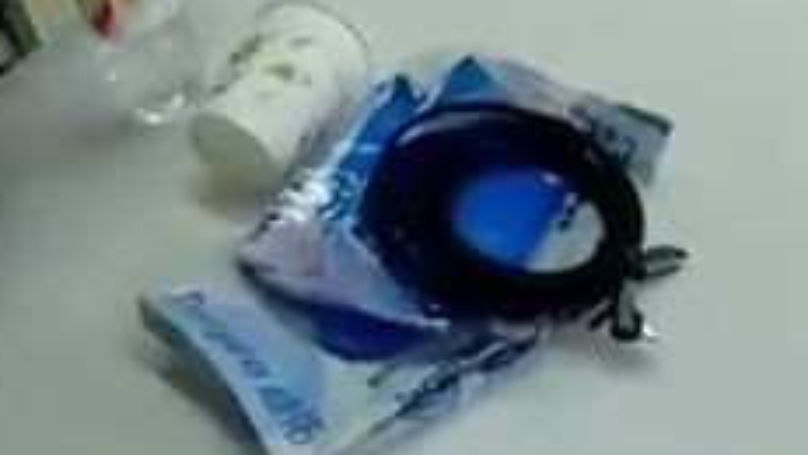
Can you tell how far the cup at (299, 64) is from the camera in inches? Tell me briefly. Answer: The estimated depth of the cup at (299, 64) from the camera is 13.4 inches.
